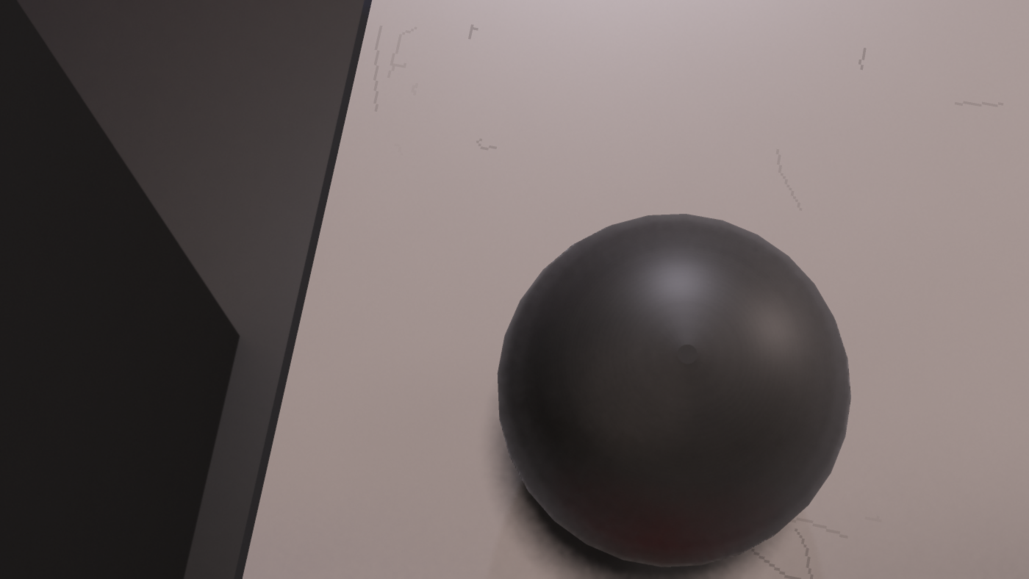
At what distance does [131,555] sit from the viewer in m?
1.148

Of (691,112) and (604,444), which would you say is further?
(691,112)

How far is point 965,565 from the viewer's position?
0.394 metres

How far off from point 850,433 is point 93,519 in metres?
0.708

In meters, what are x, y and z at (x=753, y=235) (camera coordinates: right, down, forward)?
(0.044, -0.010, 0.361)

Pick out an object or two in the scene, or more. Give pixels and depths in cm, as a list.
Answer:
- ball (673, 390): 33.5 cm

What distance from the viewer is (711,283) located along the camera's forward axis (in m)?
0.342

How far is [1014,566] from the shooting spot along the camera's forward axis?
39.4cm

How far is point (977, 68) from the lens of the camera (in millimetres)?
419

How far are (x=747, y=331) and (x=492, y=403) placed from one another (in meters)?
0.079

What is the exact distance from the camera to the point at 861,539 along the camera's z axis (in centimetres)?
39.5

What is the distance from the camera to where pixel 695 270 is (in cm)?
34.4

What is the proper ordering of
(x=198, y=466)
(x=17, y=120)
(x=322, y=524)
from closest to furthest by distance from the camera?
(x=322, y=524) < (x=17, y=120) < (x=198, y=466)

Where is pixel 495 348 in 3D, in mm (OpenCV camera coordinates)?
(-4, 12, 405)

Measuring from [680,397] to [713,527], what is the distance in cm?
2.7

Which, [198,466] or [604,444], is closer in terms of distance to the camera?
[604,444]

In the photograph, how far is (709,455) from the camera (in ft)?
1.105

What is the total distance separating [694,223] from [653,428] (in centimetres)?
4.3
